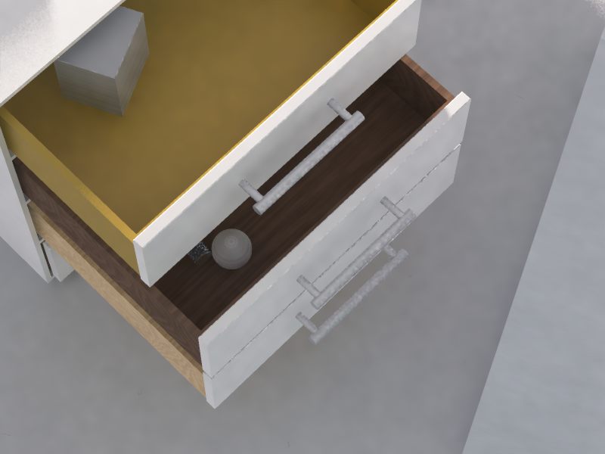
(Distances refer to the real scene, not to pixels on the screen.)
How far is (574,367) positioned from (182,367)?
17.68 inches

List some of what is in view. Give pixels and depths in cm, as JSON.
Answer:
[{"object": "ball", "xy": [231, 249], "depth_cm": 180.6}]

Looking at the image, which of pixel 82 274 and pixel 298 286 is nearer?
pixel 298 286

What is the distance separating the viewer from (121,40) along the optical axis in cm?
171.8

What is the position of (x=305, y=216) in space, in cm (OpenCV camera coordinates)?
(0.3, -1.1, 186.1)

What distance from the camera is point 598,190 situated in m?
1.280

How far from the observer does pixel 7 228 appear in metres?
2.020

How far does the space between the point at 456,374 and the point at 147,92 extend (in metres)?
0.496

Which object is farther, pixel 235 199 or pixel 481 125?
pixel 481 125

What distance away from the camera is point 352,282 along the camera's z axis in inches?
81.73

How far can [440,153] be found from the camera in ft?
6.104

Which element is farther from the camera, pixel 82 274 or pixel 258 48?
pixel 82 274

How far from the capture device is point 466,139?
84.33 inches

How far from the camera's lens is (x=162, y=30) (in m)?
1.815

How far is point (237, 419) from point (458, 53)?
51.2 cm

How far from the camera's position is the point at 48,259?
2.022 meters

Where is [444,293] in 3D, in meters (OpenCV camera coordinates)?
(0.158, 0.074, 2.072)

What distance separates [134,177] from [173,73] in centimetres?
11.5
